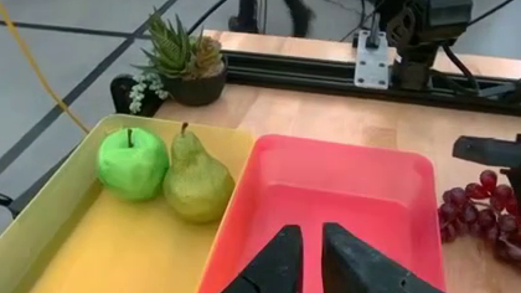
If the green apple were removed, would the number of items to the left of the gripper, from the camera's view, go down? Return JSON. Answer: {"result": "yes"}
If the frame stays fixed, which way must the picture move to put the yellow plastic tray at (107, 248) in the centre, left or right? Return JSON. Answer: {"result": "right"}
Would panning the wrist camera slightly left bring the yellow plastic tray at (107, 248) nearer the image centre? Return JSON. Answer: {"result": "yes"}
